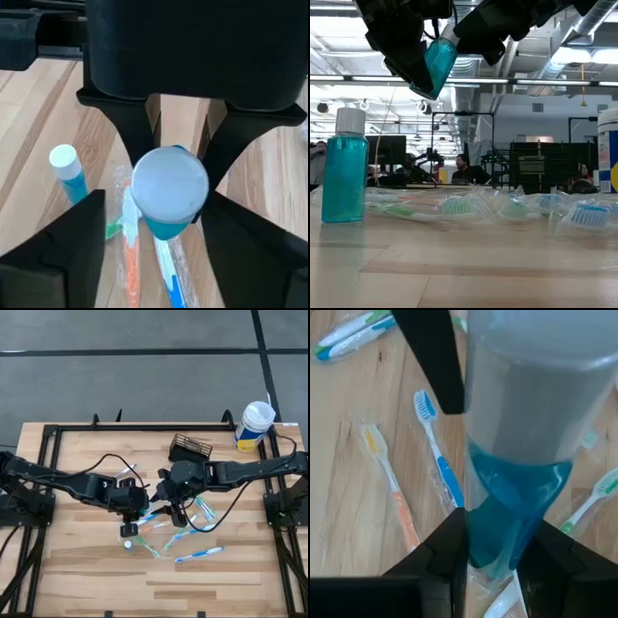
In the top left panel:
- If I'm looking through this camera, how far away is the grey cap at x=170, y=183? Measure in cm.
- approximately 9.6cm
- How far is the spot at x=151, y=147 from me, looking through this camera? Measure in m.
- approximately 0.144m
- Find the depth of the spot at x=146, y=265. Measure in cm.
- approximately 29.2cm
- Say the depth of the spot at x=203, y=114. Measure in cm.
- approximately 39.1cm
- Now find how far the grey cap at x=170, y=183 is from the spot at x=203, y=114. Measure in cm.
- approximately 30.5cm
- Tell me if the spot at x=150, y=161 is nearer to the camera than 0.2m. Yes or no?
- yes
